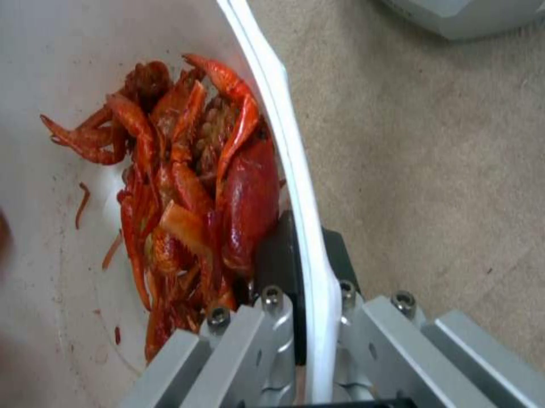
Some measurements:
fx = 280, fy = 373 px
Point 470,148 has a depth from the camera of 58 cm.
Point 101,54 has a depth from the camera of 17 cm.
Point 525,65 has a depth from the camera of 54 cm.
Point 260,190 has a depth from the camera of 13 cm.
